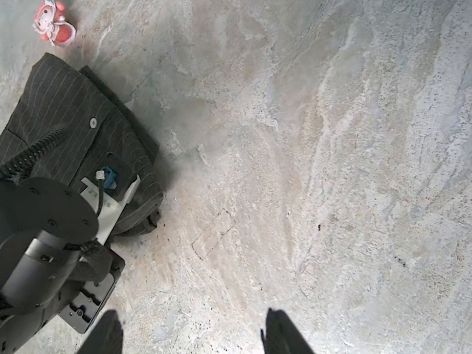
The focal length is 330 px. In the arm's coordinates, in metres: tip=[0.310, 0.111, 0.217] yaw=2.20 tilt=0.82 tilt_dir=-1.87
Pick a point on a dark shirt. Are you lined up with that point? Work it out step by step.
Dark shirt: at (58, 105)
Going straight down, the gripper lands at: (325, 241)
Offset right in the image ~ -0.285 m
Offset up in the image ~ 0.137 m
Image right, in the arm's axes = (cos(yaw), sin(yaw)) = (cos(2.20), sin(2.20)) = (-0.589, 0.808)
Image up, in the arm's axes = (-sin(yaw), cos(yaw)) = (-0.808, -0.589)
Move = offset right * image right + offset up * image up = -0.285 * (-0.589, 0.808) + 0.137 * (-0.808, -0.589) = (0.057, -0.311) m
Target = tip + move = (0.310, 0.111) + (0.057, -0.311) = (0.367, -0.200) m
Distance to move = sqrt(0.057**2 + (-0.311)**2) = 0.316 m
Lined up (within 0.02 m)? 0.316 >= 0.02, so no
